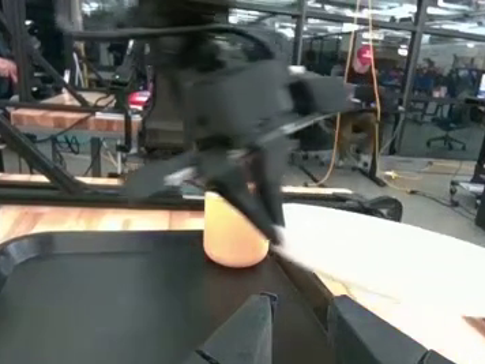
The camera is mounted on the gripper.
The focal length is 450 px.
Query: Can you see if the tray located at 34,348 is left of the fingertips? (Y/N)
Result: Y
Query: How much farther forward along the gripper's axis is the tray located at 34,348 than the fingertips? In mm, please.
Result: 220 millimetres
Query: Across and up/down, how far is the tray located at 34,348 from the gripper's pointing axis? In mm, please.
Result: left by 206 millimetres, then down by 154 millimetres
